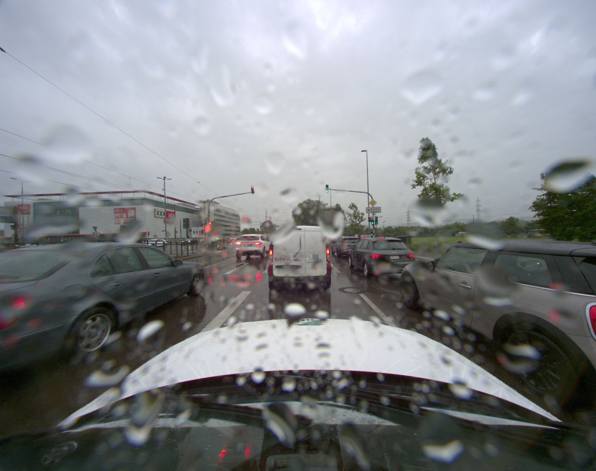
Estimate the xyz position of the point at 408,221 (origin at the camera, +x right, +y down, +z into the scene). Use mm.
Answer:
(10534, -1206, 22031)

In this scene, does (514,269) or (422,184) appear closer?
(514,269)

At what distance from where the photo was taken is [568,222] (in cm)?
2757

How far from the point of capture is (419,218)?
21401 mm

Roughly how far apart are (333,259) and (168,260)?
3.86 metres

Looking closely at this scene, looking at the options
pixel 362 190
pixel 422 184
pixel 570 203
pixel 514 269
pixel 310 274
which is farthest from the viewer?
pixel 570 203

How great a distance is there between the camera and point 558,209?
93.1ft

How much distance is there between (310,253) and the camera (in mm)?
5906

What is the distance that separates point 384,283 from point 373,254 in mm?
970

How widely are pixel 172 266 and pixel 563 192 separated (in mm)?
46282

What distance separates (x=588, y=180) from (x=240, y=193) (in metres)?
40.2

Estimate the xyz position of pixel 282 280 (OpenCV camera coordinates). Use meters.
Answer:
(-0.51, 1.18, 5.81)

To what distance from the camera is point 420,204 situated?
17.7 meters

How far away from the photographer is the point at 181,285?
498 cm

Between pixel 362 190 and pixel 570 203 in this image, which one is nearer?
pixel 362 190

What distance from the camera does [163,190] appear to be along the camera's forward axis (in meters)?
46.6

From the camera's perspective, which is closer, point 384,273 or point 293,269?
point 293,269

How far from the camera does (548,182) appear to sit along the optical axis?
29.1 meters

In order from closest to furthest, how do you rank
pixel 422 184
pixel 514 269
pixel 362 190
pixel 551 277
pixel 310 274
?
pixel 551 277, pixel 514 269, pixel 310 274, pixel 422 184, pixel 362 190

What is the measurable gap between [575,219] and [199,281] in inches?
1666

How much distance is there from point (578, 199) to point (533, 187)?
5.05 m

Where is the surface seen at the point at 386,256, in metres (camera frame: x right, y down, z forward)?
(2.75, 0.72, 7.24)

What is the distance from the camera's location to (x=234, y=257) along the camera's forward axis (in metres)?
14.4
